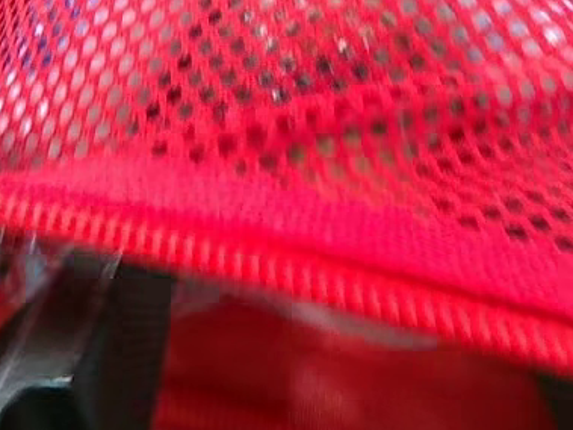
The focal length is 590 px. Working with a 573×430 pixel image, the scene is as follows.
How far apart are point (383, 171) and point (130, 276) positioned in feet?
0.120

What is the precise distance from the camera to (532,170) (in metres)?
0.085

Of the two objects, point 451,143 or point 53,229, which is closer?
point 53,229

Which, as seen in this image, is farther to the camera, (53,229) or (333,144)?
(333,144)

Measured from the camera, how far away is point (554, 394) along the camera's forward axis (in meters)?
0.071

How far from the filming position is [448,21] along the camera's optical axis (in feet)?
0.290

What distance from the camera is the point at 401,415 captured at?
0.313 ft

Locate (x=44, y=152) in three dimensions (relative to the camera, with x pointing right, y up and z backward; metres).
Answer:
(-0.036, 0.009, -0.087)

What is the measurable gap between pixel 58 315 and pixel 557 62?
7.9 centimetres

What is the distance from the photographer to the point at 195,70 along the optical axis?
90 millimetres

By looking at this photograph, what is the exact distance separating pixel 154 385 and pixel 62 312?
0.063 feet

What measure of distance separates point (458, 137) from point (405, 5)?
0.073 feet

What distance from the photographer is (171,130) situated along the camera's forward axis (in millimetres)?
87

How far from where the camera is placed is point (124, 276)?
71 mm

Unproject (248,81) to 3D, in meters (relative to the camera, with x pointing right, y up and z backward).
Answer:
(-0.006, 0.021, -0.089)

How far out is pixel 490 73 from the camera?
0.283ft

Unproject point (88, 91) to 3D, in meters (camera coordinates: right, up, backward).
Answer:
(-0.031, 0.019, -0.091)

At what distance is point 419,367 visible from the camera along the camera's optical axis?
96 millimetres

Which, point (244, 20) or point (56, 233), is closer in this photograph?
point (56, 233)

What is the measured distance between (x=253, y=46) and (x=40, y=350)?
0.175 ft

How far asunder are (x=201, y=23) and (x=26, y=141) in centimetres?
3.3
